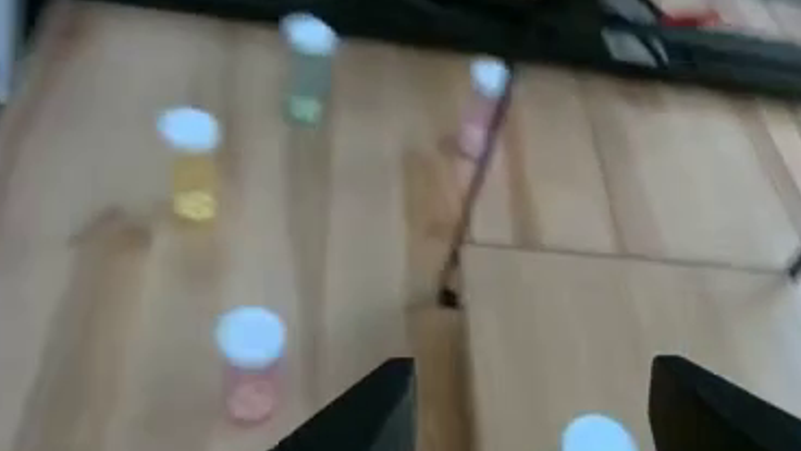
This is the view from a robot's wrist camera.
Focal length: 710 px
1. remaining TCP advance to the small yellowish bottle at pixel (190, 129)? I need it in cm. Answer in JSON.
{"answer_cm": 25.1}
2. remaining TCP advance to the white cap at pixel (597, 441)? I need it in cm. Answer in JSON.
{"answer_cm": 10.5}
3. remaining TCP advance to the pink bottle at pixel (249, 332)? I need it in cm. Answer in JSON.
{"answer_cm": 15.8}
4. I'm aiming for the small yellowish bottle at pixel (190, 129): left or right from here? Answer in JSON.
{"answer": "left"}
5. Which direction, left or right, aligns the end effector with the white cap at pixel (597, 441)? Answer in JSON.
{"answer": "right"}
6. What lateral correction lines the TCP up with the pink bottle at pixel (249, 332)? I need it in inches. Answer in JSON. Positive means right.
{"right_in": -4.1}
